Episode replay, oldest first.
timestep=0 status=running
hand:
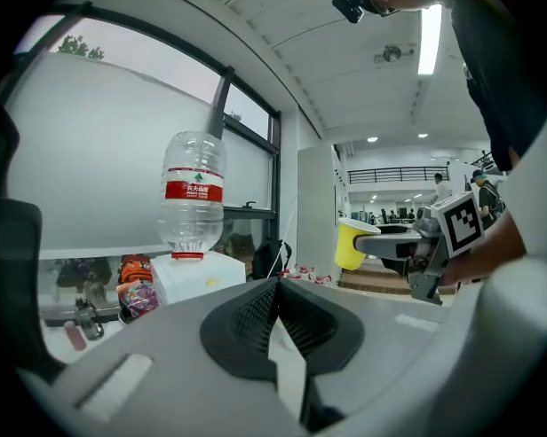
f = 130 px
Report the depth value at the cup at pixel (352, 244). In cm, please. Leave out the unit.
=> 19
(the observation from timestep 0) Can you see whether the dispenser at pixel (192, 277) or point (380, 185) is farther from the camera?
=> point (380, 185)
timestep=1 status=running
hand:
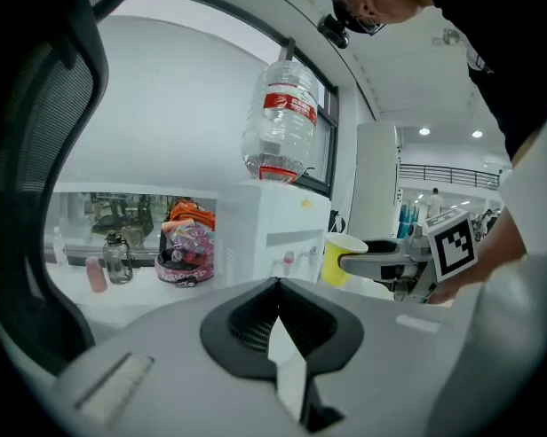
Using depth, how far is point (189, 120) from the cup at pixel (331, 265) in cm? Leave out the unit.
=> 92
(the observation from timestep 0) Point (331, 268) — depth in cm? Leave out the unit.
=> 123
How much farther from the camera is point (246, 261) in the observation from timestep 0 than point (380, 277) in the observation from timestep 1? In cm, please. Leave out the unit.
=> 134
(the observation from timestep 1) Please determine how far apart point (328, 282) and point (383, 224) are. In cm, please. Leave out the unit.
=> 121
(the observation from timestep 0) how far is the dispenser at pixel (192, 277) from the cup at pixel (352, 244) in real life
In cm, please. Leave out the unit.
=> 39
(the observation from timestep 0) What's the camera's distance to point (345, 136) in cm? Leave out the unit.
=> 214
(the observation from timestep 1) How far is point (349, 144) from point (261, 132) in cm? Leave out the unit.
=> 139
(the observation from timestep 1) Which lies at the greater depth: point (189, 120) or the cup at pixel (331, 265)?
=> point (189, 120)
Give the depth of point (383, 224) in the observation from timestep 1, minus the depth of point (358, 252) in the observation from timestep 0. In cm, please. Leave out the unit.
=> 82
